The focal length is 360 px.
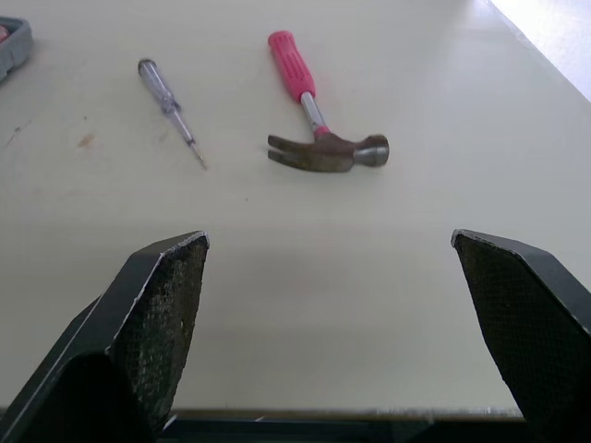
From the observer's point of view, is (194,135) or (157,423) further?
(194,135)

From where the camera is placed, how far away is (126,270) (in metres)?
0.068

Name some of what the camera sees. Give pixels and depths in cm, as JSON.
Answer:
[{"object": "hammer", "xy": [307, 87], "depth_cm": 28.3}]

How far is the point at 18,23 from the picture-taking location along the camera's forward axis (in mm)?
276

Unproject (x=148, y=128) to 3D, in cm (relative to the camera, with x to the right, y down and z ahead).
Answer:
(-10.2, -6.3, 24.7)

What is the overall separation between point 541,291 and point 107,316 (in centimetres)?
7.6

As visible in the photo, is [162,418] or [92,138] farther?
[92,138]

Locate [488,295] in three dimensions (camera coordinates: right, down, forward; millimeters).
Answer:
(45, 18, 84)

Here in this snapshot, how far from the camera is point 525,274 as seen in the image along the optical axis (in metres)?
0.069

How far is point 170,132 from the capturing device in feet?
0.808

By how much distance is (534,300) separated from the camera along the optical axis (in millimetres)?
67

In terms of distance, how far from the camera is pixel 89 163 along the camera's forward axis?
0.727 feet

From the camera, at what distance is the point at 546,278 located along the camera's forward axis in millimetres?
66

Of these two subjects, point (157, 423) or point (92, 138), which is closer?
point (157, 423)

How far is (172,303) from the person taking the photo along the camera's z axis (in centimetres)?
7.5

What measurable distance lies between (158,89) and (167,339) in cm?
24.8

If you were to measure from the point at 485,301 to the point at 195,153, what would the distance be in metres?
0.195

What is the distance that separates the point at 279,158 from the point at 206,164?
1.82 inches
